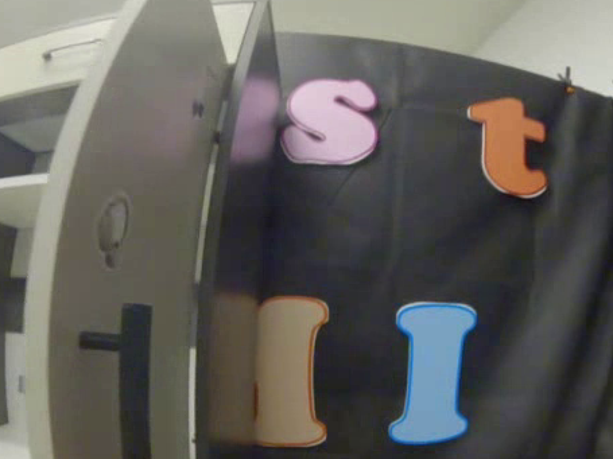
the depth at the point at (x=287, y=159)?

86.1 cm

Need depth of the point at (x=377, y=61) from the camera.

93.5 cm

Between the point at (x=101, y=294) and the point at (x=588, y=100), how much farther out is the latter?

71.7 cm

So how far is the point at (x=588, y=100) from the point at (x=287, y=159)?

82.1 cm

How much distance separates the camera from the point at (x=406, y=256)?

82.8 cm

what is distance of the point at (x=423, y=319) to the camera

80.3 cm

